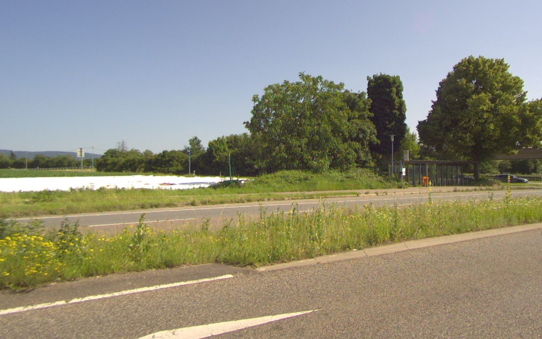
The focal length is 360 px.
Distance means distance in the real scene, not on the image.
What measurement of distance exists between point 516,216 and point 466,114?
34.1 meters

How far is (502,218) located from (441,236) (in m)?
2.99

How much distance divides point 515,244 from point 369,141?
38314mm

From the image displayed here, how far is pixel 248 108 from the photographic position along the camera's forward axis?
1362 inches

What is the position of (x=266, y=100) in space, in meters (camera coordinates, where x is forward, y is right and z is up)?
(31.83, -0.33, 5.83)

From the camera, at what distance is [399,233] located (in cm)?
708

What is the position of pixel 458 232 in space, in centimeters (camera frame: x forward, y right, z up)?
(737, 384, -124)

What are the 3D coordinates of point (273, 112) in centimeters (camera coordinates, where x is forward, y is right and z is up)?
(3213, 22, 487)

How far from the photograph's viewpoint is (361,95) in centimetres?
3741

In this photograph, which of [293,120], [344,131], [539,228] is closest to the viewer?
[539,228]

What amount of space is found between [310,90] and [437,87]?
20.4 m

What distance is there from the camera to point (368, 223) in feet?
24.8

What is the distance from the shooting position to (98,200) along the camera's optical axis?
15246 mm

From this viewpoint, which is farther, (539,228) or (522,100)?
(522,100)

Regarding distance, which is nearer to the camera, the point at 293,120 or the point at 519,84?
the point at 293,120

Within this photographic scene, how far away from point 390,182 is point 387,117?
13050mm

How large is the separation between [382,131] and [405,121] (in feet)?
36.3

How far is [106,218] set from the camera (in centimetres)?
1095

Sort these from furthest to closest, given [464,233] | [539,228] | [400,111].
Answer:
[400,111] → [539,228] → [464,233]

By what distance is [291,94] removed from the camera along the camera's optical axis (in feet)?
107

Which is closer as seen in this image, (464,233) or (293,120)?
(464,233)

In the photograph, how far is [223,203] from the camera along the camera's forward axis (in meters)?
16.2

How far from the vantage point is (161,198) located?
1688 cm
